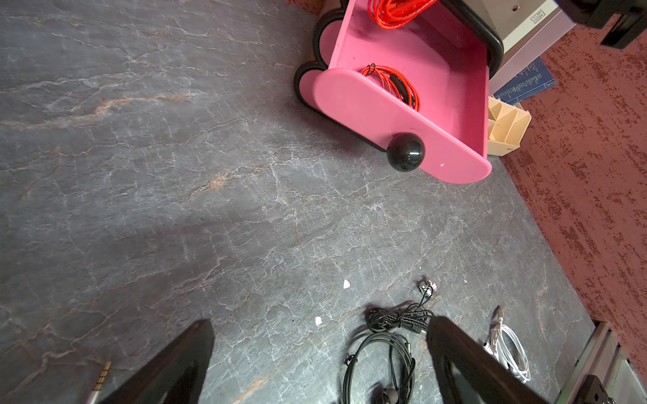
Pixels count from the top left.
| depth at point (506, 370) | 66 millimeters |
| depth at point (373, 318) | 239 millimeters |
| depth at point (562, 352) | 395 millimeters |
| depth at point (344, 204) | 293 millimeters |
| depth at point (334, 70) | 157 millimeters |
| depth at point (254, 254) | 217 millimeters |
